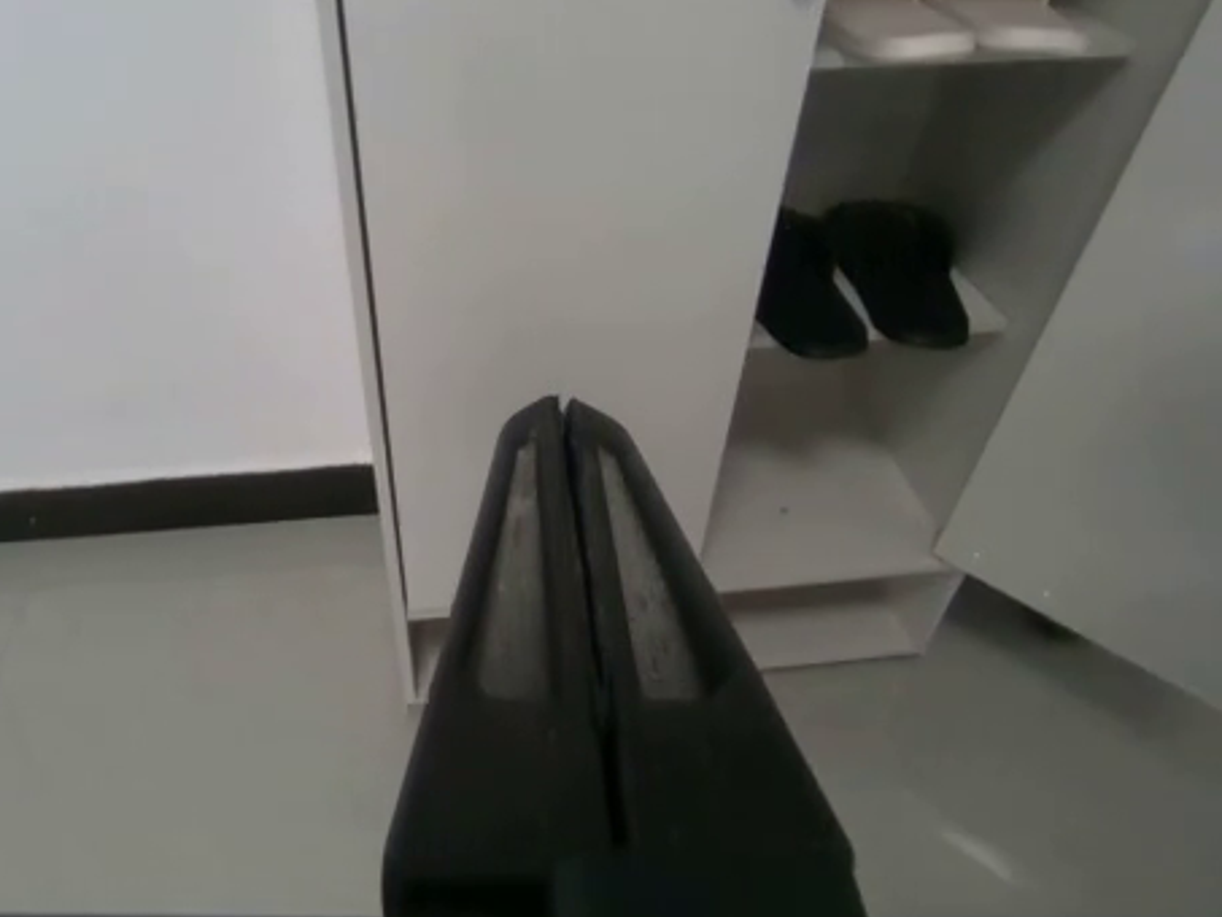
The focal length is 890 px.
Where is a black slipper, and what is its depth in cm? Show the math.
Location: (891, 241)
Opposite edges: (853, 284), (952, 265)
Span in the image = √((952 - 853)² + (284 - 265)²) = 101 px
True span ≈ 7.8 cm
Distance = focal length × true span / span in the image = 890 × 7.8 / 101 = 68.7 cm
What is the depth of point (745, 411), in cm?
88.2
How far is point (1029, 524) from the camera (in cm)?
67.0
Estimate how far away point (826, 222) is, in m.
0.755
